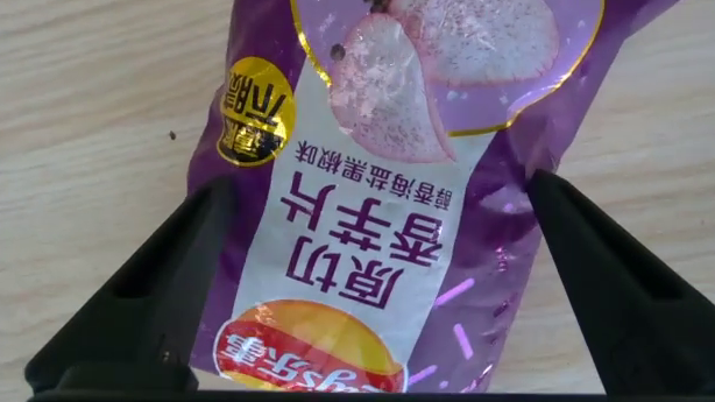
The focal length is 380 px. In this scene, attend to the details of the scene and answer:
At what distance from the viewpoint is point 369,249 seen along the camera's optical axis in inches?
4.99

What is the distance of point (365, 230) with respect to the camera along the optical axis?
0.410ft

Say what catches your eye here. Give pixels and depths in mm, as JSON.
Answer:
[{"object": "bag", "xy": [381, 213], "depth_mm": 124}]

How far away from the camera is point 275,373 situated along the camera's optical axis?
131 millimetres

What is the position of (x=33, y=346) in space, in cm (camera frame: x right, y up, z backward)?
(-18.5, -8.3, -21.5)

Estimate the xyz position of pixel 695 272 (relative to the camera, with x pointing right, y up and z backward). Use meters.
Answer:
(0.165, -0.035, -0.185)

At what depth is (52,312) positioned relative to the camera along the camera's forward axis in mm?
214

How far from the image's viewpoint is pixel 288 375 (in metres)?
0.130

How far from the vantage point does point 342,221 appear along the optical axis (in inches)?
4.88

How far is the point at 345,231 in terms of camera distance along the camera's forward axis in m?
0.124

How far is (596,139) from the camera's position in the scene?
0.171m
